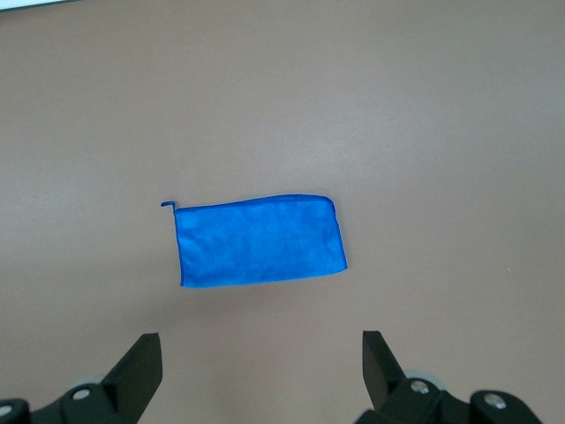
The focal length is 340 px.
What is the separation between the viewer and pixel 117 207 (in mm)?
614

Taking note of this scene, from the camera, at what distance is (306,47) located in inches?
23.31

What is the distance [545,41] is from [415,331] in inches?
21.94

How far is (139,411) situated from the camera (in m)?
0.127

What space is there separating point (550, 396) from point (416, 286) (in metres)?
0.326

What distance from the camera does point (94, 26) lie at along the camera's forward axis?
59.3 centimetres

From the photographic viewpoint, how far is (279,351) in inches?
24.72

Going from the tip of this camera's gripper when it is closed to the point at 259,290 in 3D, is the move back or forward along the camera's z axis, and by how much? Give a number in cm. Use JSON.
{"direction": "forward", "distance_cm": 45.7}

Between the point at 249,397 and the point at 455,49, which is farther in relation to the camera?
the point at 249,397

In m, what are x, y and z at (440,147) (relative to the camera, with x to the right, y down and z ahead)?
(0.275, -0.116, 0.601)

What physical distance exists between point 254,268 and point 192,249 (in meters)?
0.118

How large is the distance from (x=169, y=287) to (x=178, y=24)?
0.467 meters

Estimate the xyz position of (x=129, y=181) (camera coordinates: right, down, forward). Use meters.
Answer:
(-0.279, -0.057, 0.610)

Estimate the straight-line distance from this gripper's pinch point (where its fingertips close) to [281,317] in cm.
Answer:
47.8

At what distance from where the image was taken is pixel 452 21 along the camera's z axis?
0.586 m

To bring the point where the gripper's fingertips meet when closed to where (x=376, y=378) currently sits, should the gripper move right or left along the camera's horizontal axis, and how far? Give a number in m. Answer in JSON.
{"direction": "right", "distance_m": 0.045}

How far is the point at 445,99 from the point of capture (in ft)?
1.952

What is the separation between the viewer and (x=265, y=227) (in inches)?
23.99

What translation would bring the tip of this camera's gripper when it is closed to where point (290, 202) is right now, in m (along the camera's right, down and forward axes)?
(0.022, -0.079, 0.440)

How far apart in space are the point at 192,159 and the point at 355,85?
31.6cm

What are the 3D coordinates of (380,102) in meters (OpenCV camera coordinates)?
(0.167, -0.195, 0.597)

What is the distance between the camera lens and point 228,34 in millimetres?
592

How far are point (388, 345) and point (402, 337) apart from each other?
0.028m
